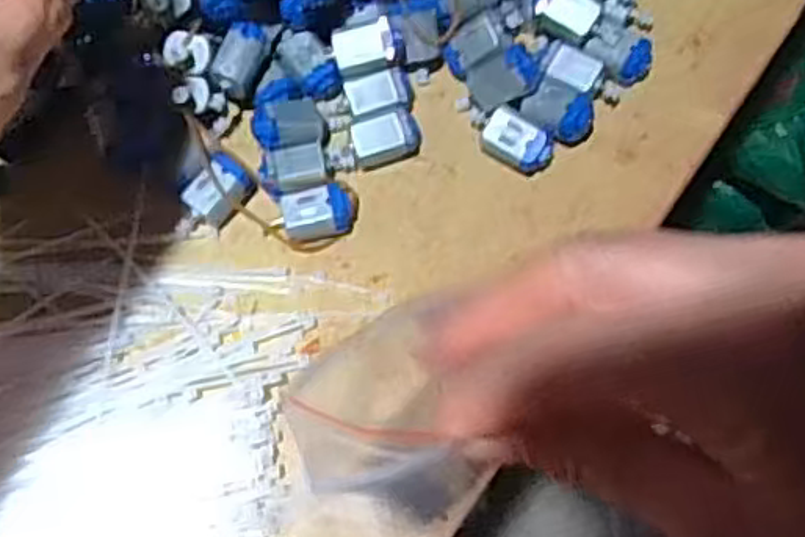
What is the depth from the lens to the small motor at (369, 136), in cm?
38.1
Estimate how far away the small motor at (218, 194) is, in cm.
37.1
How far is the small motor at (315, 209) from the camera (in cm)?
36.7
